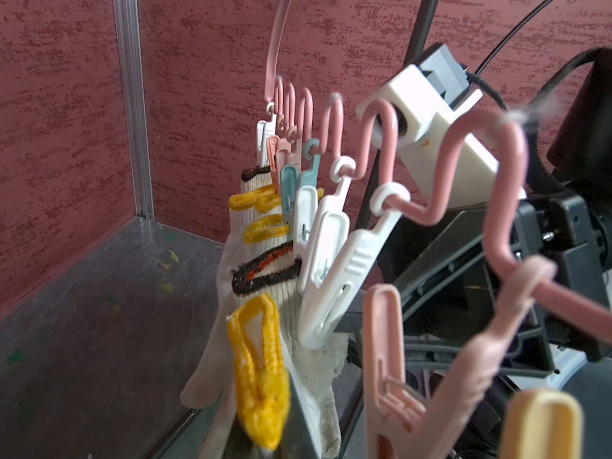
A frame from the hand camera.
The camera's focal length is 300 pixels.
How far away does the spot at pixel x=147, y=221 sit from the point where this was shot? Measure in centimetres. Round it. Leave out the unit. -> 75
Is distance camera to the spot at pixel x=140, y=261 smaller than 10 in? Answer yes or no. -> No.
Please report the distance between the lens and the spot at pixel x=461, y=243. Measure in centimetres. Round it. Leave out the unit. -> 14
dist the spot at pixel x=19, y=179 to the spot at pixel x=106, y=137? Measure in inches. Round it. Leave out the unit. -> 8
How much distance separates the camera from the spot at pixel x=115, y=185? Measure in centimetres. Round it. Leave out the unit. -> 69
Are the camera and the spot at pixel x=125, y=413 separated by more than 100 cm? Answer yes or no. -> No.
